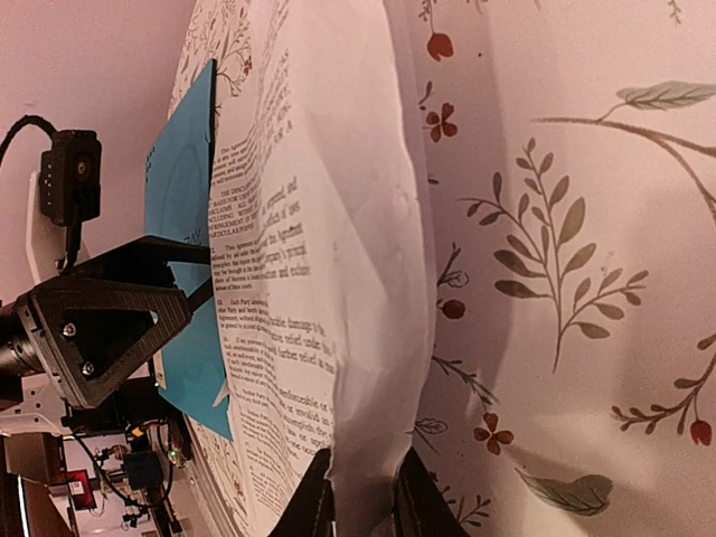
Comparing point (33, 218) and point (503, 468), the more distant object is point (33, 218).
Of point (562, 179) and point (370, 111), the one in front from the camera's view is point (562, 179).
Point (235, 16) is at a depth of 25 cm.
